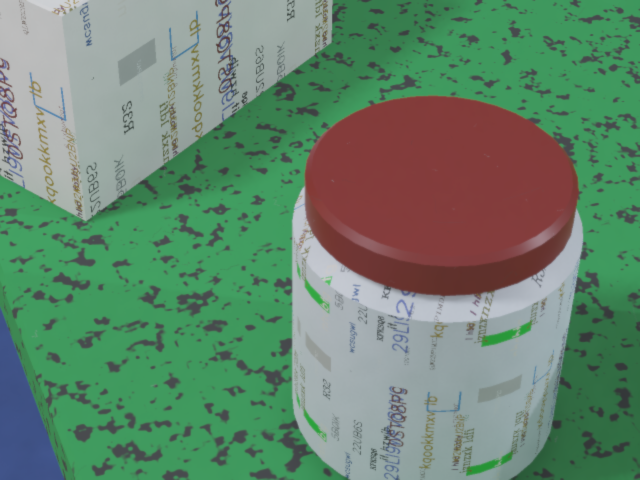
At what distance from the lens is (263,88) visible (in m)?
0.643

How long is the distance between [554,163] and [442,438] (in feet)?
0.295

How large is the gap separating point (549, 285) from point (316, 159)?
0.257 ft

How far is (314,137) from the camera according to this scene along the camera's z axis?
621mm

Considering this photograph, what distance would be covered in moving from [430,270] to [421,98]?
7.7cm

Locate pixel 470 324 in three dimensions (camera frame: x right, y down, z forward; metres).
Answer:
(0.043, 0.024, 0.416)

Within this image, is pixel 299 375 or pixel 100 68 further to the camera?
pixel 100 68

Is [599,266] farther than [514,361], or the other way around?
[599,266]

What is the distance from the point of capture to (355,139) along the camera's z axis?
17.56 inches

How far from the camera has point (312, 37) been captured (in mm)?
660

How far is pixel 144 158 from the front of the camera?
0.591 m

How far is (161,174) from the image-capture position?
23.62 inches

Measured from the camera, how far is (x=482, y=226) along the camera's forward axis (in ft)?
1.363

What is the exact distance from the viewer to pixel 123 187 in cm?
58.7

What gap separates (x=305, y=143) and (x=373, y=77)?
58 millimetres

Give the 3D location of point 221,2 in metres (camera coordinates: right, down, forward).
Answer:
(-0.040, -0.096, 0.591)

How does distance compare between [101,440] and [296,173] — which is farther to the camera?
[296,173]
